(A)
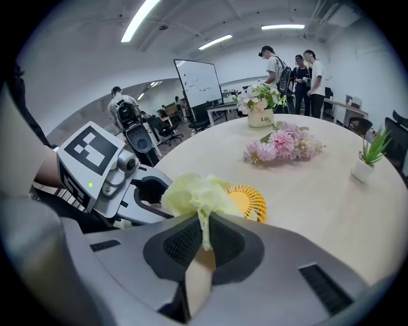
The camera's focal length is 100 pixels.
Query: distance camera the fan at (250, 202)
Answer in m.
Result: 0.116
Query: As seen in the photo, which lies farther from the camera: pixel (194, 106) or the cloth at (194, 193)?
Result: pixel (194, 106)
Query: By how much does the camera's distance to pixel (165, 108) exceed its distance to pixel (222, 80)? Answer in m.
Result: 0.667
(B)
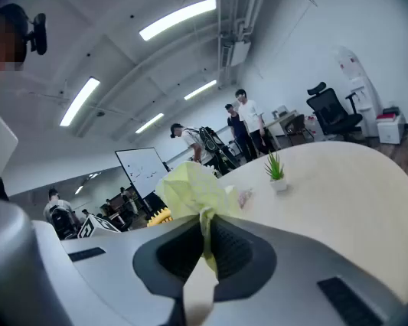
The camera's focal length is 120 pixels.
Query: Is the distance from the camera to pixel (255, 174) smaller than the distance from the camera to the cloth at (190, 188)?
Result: No.
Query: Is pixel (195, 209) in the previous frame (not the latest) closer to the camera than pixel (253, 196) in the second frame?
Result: Yes.
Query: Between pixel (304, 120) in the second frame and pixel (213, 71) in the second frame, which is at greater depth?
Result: pixel (213, 71) in the second frame
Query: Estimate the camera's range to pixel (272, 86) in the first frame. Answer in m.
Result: 0.285
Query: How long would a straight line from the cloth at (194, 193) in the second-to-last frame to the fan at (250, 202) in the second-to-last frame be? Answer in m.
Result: 0.074
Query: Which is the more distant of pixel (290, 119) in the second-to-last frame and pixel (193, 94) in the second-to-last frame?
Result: pixel (193, 94) in the second-to-last frame
